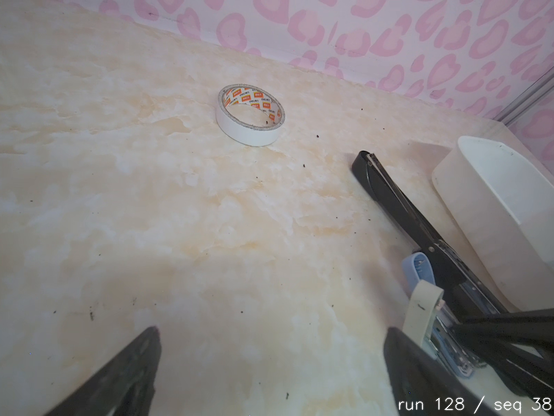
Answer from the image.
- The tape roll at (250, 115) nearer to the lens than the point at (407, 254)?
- no
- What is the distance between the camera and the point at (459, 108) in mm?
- 657 mm
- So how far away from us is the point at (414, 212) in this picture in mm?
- 291 mm
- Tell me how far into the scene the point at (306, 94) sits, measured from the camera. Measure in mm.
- 417 mm
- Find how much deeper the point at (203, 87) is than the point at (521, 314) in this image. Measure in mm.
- 145 mm
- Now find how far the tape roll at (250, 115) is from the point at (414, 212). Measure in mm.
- 248 mm
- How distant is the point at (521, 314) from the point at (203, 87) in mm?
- 415 mm
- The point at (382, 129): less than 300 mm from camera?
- no
